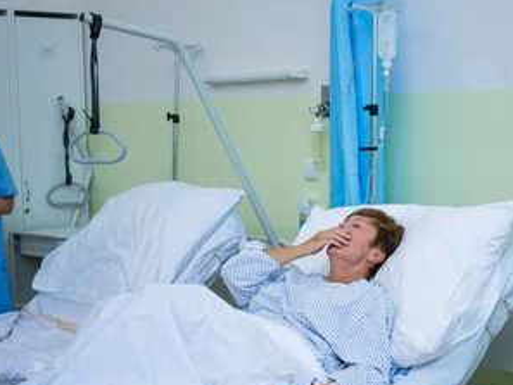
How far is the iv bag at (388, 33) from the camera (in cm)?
341.6
